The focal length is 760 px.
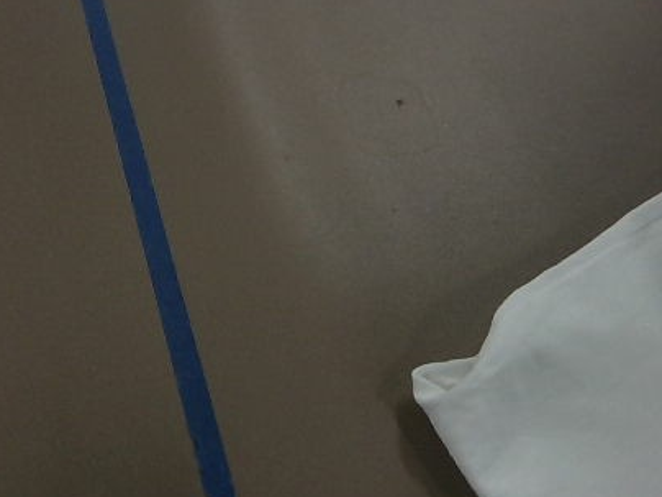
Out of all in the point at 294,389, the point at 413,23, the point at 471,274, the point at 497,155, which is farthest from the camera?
the point at 413,23

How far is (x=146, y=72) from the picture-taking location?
13.30 inches

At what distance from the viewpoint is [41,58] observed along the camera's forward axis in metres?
0.338

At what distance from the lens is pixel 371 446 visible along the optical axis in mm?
270

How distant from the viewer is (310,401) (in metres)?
0.275

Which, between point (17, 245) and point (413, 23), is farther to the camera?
point (413, 23)

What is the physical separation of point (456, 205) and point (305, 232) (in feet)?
0.212

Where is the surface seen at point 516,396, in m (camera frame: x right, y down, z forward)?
(0.067, 0.053, 0.281)

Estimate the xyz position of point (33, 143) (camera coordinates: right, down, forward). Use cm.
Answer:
(-12.6, -4.4, 31.6)

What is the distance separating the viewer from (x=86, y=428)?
0.263m

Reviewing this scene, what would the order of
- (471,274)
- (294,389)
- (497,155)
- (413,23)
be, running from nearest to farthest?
(294,389), (471,274), (497,155), (413,23)

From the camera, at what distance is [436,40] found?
0.362 meters

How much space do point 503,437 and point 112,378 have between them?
0.140 metres

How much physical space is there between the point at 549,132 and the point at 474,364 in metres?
0.124

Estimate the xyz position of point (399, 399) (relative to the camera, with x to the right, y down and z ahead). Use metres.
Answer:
(0.024, 0.054, 0.279)

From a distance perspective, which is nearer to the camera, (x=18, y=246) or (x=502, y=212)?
(x=18, y=246)

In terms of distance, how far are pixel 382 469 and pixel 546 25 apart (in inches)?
9.06

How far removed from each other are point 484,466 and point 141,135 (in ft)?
0.621

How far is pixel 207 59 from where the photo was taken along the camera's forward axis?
1.128 feet

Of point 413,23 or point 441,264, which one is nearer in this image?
point 441,264

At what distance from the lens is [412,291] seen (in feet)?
0.982

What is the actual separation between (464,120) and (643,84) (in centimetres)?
9.0

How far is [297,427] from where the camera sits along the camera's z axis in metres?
0.270
